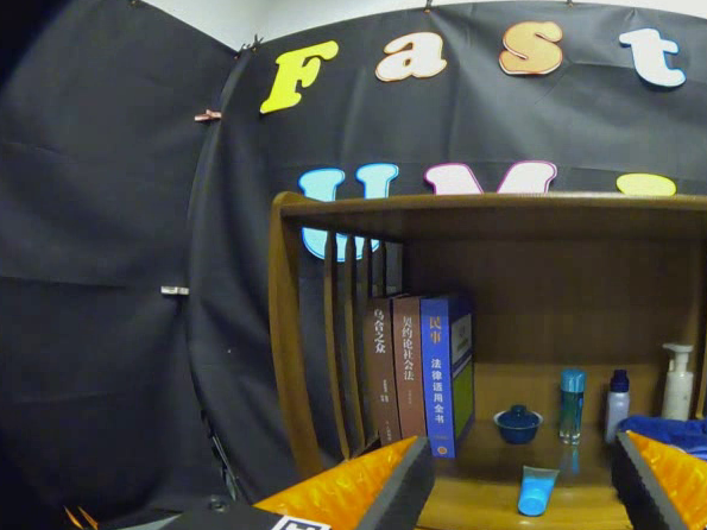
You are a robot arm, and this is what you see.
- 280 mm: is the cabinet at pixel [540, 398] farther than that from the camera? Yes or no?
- yes
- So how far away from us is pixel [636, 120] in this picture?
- roughly 777 mm
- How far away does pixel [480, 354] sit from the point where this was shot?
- roughly 623 mm
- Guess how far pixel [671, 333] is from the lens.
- roughly 457 mm
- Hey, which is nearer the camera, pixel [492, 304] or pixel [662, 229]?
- pixel [662, 229]
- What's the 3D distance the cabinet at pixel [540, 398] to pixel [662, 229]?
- roughly 389 mm
